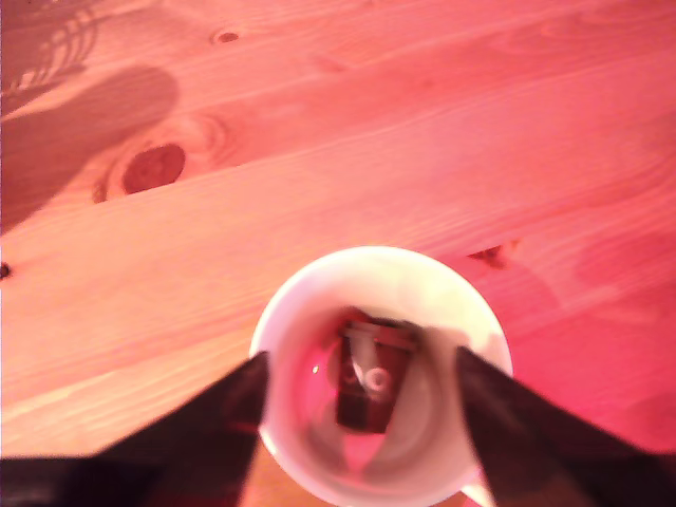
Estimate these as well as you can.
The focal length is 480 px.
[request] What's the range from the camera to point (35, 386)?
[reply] 22.3 centimeters
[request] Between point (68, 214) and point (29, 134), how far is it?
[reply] 6.3 centimeters
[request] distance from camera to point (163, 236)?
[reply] 25.4 centimeters
